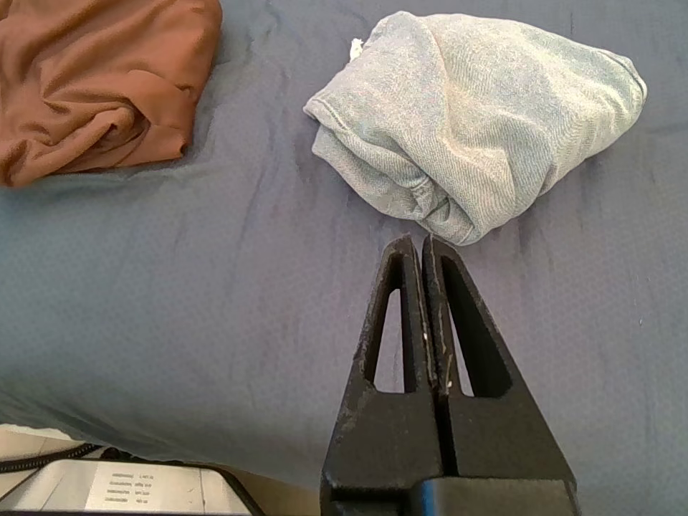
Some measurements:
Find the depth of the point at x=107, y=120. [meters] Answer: 0.411 m.
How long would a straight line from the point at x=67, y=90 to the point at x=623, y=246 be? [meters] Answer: 0.501 m.
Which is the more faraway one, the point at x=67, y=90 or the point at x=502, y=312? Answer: The point at x=67, y=90.
